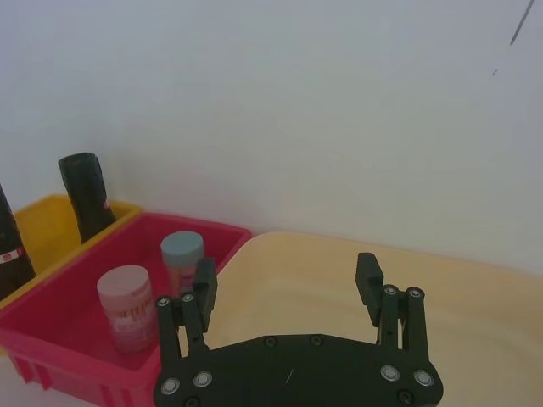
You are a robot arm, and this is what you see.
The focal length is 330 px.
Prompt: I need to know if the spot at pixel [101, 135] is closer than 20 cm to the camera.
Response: No.

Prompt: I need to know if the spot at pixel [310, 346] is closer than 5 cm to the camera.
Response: No.

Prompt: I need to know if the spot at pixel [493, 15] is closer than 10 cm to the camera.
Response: No.

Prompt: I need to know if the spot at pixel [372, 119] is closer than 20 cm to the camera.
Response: No.

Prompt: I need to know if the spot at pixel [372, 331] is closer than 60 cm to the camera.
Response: Yes.

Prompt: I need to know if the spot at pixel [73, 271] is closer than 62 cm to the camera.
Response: Yes.

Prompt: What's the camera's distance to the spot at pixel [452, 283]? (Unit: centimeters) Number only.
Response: 38.6

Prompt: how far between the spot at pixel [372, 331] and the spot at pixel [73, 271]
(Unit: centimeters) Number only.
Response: 35.2

